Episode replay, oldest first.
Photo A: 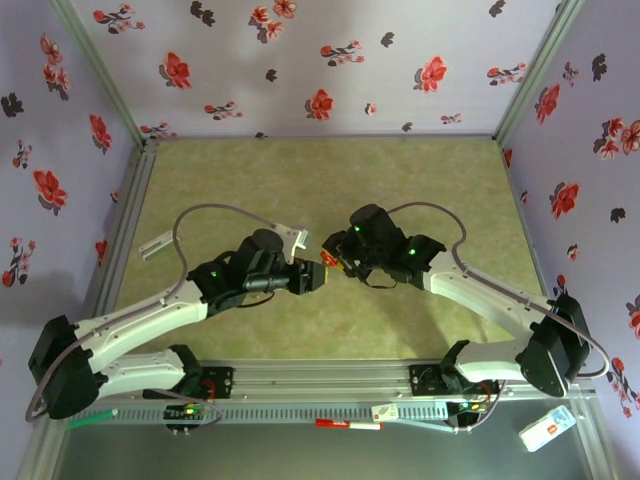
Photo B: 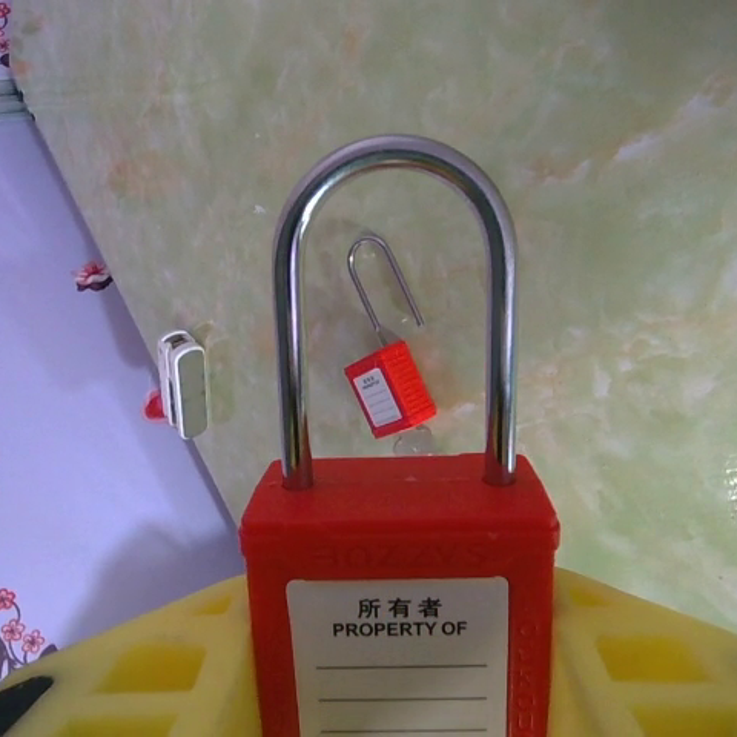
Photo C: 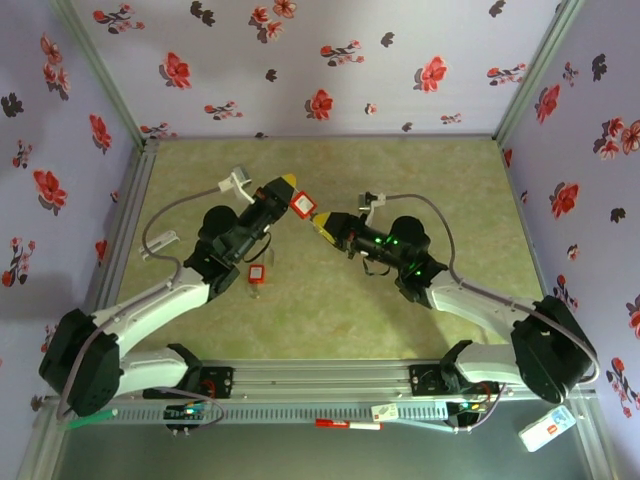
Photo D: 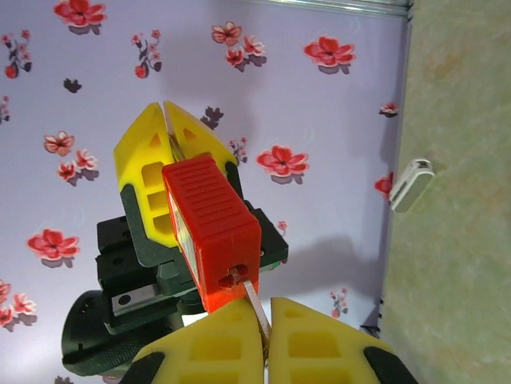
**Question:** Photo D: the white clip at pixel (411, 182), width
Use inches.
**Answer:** 1.7 inches

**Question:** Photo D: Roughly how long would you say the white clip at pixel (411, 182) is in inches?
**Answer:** 4.0 inches

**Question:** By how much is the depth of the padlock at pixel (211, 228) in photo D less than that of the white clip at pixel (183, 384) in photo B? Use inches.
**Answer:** 17.3 inches

